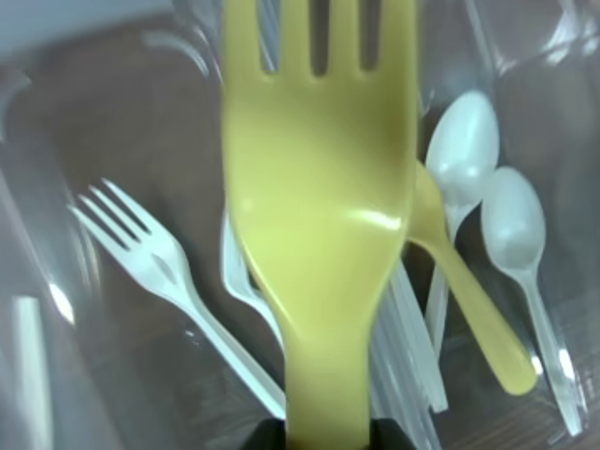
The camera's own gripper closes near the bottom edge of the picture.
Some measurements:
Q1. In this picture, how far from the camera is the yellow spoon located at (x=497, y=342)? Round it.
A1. 29 centimetres

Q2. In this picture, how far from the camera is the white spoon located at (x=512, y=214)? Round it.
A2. 29 centimetres

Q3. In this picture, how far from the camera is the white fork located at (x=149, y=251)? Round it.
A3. 26 centimetres

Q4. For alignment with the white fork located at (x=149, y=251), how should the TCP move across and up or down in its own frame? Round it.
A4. left by 9 centimetres, then down by 4 centimetres

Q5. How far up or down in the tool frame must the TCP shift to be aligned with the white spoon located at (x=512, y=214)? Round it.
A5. down by 4 centimetres

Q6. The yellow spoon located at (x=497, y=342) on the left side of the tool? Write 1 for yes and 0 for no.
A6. 0

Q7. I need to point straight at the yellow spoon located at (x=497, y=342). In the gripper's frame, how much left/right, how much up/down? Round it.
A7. right by 9 centimetres, then down by 10 centimetres

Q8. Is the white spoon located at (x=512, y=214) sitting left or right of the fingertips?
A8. right

